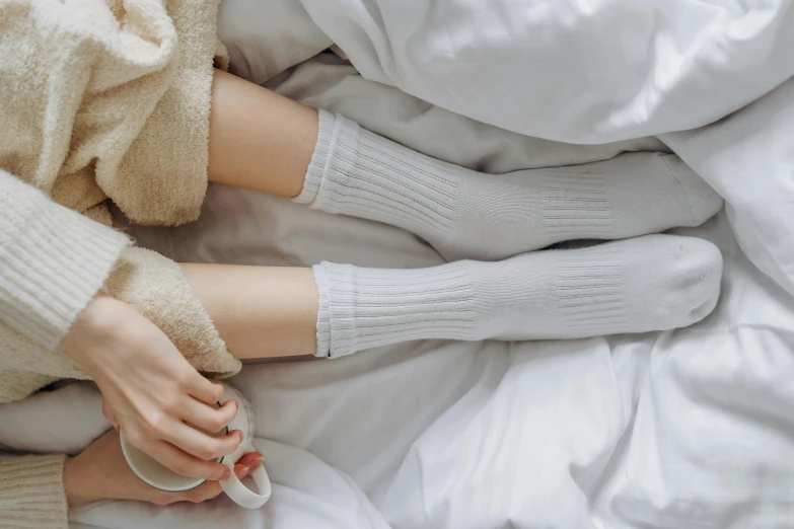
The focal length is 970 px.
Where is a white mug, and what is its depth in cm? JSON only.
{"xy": [229, 460], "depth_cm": 74.4}
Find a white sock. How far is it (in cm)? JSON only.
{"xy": [499, 199], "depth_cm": 81.4}
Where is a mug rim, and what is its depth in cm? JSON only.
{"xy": [154, 485], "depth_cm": 72.7}
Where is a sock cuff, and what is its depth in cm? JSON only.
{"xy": [318, 158], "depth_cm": 77.3}
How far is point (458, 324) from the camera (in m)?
0.799
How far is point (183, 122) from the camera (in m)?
0.737
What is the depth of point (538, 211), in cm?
81.7
